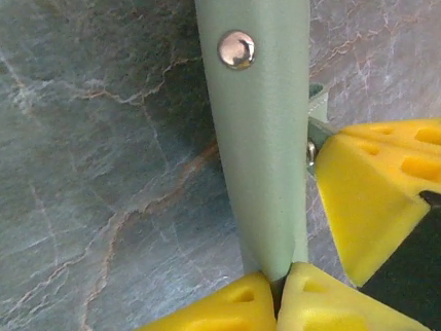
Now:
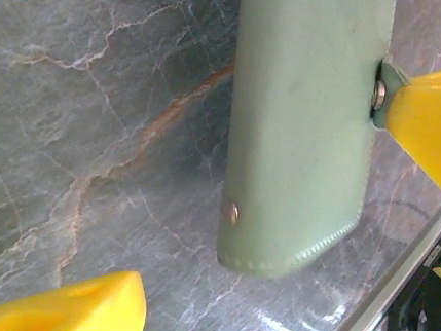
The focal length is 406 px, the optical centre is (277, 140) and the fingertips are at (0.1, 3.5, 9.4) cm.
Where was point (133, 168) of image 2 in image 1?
[169, 202]
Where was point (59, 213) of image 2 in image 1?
[94, 247]
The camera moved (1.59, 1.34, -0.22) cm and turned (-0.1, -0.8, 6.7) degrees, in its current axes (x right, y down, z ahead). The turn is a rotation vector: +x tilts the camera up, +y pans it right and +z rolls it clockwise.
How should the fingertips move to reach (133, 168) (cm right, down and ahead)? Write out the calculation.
Match in image 1: (169, 202)
Lens distortion: small
With the camera's turn undone = (169, 202) rotated by (0.1, 0.8, -6.7) degrees = (183, 213)
Disparity in x = 183 - 133 = 50 px
Pixels from centre = 183 - 277 = -94 px
Depth = (focal length × move right - pixels from centre × move ahead) / disparity = (406 × 1.59 - (-94) × (-0.22)) / 50 = (645.54 - 20.68) / 50 = 624.86 / 50 = 12.5 cm
Right of the camera = (x - centre x) × depth / focal length = (133 - 277) × 12.5 / 406 = -4.4 cm
Down from the camera = (y - centre y) × depth / focal length = (168 - 140) × 12.5 / 406 = 0.9 cm
Offset = (right, down, depth) - fingertips = (-4.4, 0.9, 12.5) - (0.1, 3.5, 9.4) = (-4.5, -2.6, 3.1) cm
If I closed now, would that point be between the fingertips? no
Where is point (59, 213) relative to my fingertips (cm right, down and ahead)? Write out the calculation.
Match in image 1: (94, 247)
Lens distortion: small
With the camera's turn undone = (94, 247) rotated by (0.1, 0.8, -6.7) degrees = (114, 266)
Disparity in x = 114 - 59 = 55 px
Pixels from centre = 114 - 277 = -163 px
Depth = (focal length × move right - pixels from centre × move ahead) / disparity = (406 × 1.59 - (-163) × (-0.22)) / 55 = (645.54 - 35.86) / 55 = 609.68 / 55 = 11.1 cm
Right of the camera = (x - centre x) × depth / focal length = (59 - 277) × 11.1 / 406 = -6.0 cm
Down from the camera = (y - centre y) × depth / focal length = (213 - 140) × 11.1 / 406 = 2.0 cm
Offset = (right, down, depth) - fingertips = (-6.0, 2.0, 11.1) - (0.1, 3.5, 9.4) = (-6.1, -1.5, 1.7) cm
If I closed now, would that point be between the fingertips? no
